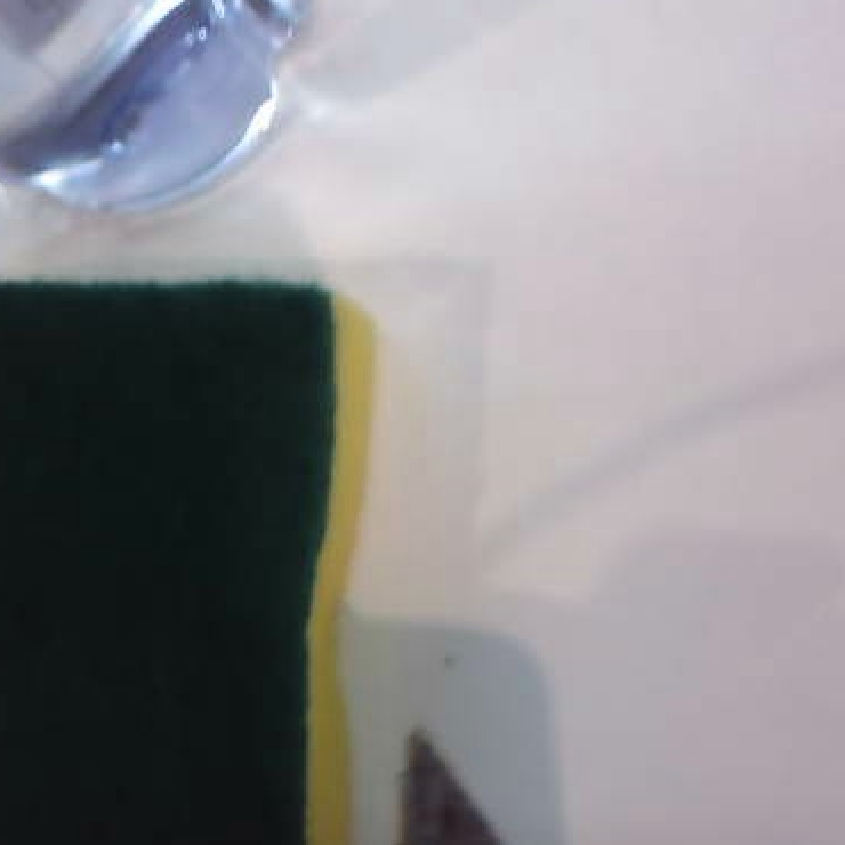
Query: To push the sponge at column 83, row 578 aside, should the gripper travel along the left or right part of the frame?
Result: left
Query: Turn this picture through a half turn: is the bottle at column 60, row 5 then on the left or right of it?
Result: right
